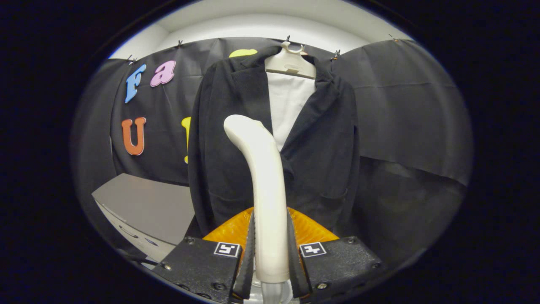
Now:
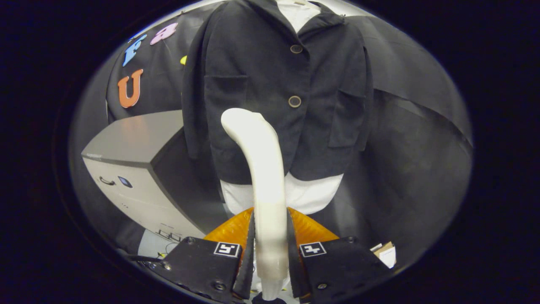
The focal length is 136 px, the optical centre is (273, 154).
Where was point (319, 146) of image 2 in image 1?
hidden
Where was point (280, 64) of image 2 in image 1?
hidden
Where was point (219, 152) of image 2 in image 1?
hidden
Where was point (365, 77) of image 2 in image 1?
[352, 166]
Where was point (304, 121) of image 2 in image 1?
hidden
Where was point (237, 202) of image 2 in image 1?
hidden
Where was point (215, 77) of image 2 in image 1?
[218, 192]
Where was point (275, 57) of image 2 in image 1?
hidden
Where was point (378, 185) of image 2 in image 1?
[369, 237]
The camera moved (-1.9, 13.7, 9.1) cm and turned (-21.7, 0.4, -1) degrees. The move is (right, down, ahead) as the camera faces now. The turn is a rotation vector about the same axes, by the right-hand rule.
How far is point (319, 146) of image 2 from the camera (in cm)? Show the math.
Same point in image 1: hidden, so can't triangulate
Depth ≈ 27.5 cm
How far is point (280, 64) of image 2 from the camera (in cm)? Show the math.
Same point in image 1: hidden, so can't triangulate
Depth ≈ 17.9 cm
